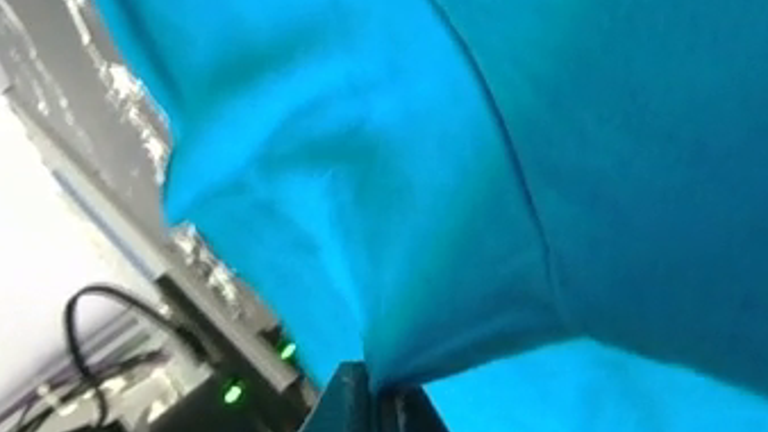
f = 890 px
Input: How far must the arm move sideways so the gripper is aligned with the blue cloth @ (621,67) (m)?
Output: 0.031 meters to the right
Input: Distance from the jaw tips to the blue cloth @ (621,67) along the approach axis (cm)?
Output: 0.9 centimeters
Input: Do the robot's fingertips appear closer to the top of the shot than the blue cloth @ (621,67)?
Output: no
